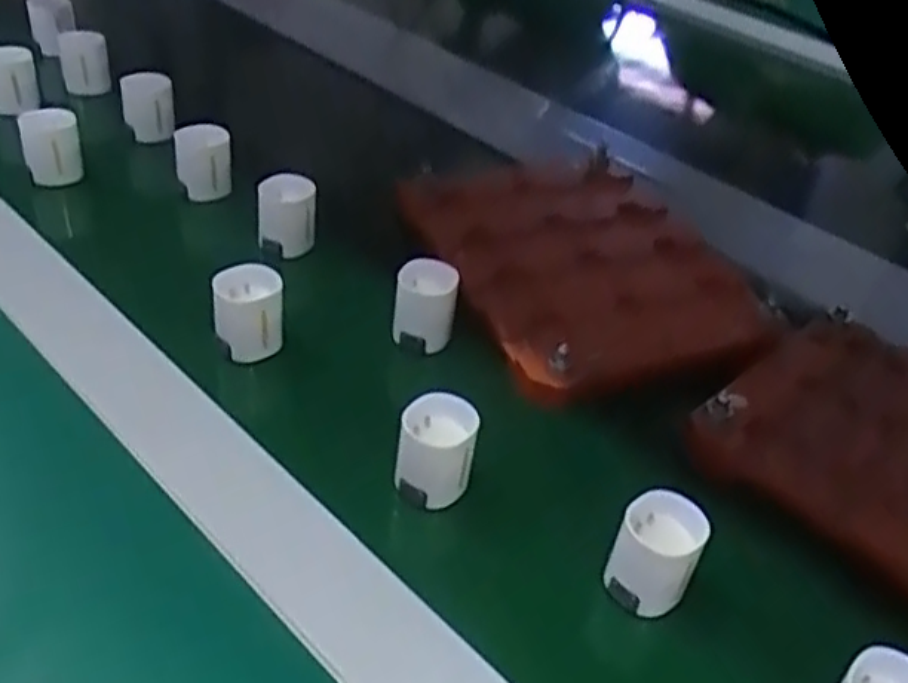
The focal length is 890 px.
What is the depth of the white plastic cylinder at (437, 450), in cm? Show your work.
Endpoints: (437, 391), (437, 510)
Physical size ~ 4.8 cm
Apparent size = 510 - 391 = 119 px
Depth = focal length * physical size / apparent size = 890 * 4.8 / 119 = 35.9 cm
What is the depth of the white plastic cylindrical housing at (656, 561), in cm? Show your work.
Endpoints: (680, 493), (628, 610)
Physical size ~ 4.7 cm
Apparent size = sqrt((680 - 628)**2 + (610 - 493)**2) = 128 px
Depth = focal length * physical size / apparent size = 890 * 4.7 / 128 = 32.7 cm
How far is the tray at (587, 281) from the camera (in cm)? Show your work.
Endpoints: (397, 189), (777, 334)
Physical size ~ 22.2 cm
Apparent size = sqrt((777 - 397)**2 + (334 - 189)**2) = 407 px
Depth = focal length * physical size / apparent size = 890 * 22.2 / 407 = 48.5 cm
